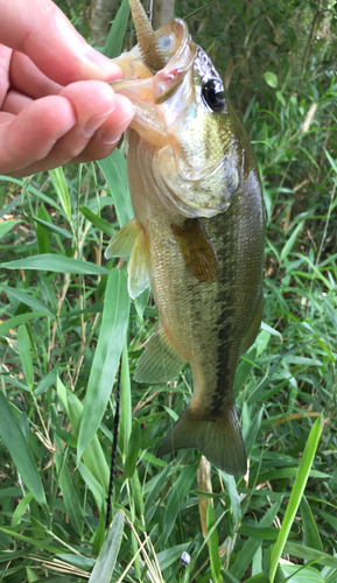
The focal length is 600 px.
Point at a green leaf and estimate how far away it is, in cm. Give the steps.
Pixel: (105, 356)
Opposite edges: (79, 456), (124, 272)
Span in pixels = √((124 − 79)² + (456 − 272)²) = 189 px
Real span ≈ 11.0 cm
Depth = focal length × real span ÷ span in pixels = 600 × 11.0 ÷ 189 = 34.9 cm
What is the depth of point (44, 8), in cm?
29.8
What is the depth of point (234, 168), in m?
0.34
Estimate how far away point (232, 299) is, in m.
0.37
